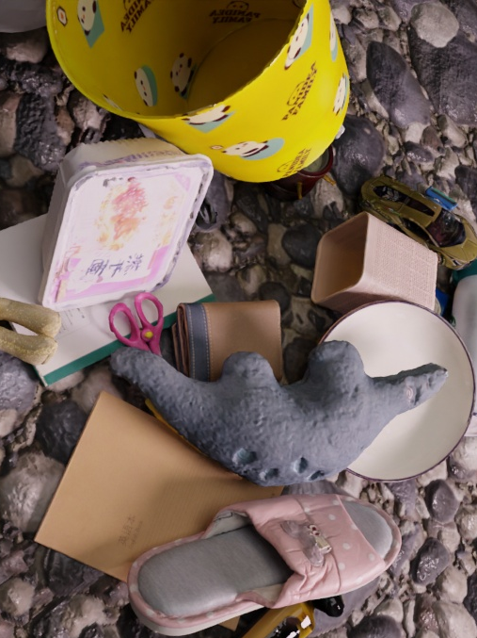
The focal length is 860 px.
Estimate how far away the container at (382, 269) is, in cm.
95.8
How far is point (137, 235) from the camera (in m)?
0.735
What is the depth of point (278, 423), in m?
0.783
